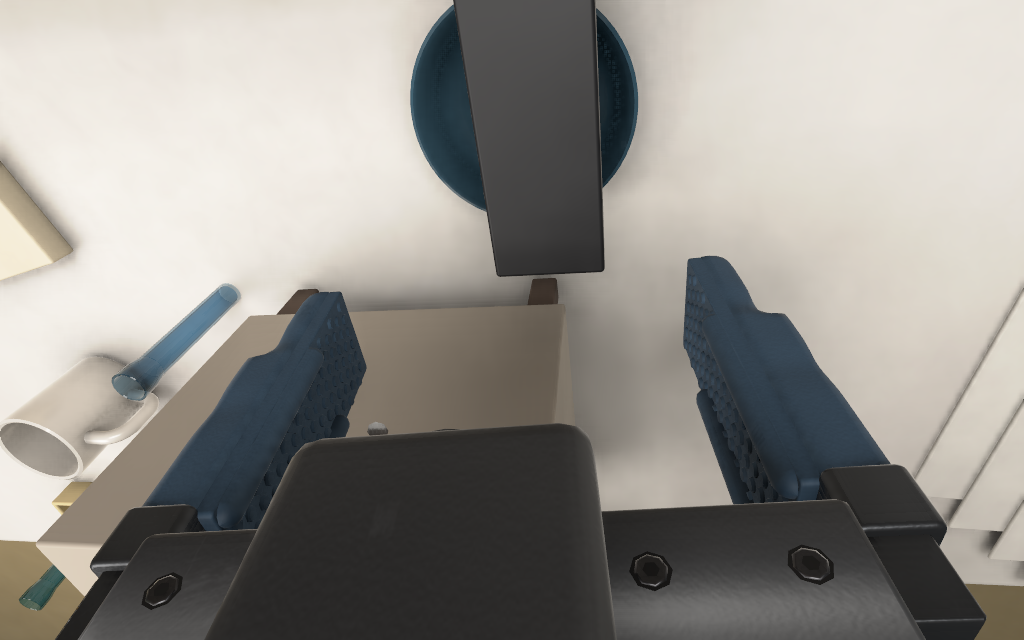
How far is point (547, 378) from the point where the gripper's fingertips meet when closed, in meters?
0.133

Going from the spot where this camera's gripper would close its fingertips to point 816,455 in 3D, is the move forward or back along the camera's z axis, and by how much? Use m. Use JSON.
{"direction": "back", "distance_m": 0.072}

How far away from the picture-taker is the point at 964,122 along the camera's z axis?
1.007 feet

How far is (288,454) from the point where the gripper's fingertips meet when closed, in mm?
70

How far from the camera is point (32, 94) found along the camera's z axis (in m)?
0.368

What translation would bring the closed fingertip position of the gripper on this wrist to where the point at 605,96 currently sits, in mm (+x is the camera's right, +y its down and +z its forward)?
(51, -123, 149)

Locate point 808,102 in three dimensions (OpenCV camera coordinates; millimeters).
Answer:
(167, -123, 311)

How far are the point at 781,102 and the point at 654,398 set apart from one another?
0.231m

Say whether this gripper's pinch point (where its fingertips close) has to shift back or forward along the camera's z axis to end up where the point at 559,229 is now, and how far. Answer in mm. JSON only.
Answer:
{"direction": "forward", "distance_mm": 106}

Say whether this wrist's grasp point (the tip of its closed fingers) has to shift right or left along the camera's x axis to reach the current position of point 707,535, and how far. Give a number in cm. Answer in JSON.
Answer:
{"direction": "right", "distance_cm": 2.3}

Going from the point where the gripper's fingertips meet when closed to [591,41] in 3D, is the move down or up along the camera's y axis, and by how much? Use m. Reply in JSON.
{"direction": "up", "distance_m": 0.109}

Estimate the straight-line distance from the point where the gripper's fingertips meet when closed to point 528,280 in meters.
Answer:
0.242

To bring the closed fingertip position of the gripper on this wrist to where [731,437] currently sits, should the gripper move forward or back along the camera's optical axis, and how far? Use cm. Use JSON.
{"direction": "back", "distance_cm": 4.0}

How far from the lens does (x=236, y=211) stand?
39.8 cm

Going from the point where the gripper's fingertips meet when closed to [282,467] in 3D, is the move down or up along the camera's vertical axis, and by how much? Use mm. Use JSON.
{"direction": "down", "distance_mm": 32}

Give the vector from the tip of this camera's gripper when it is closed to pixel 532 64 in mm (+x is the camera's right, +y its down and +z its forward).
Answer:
(7, -103, 67)

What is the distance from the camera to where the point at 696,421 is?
1.485ft

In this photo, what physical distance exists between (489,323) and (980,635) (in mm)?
2361

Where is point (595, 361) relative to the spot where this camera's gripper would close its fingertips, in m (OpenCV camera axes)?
(0.064, 0.033, 0.273)

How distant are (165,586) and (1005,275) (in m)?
0.460
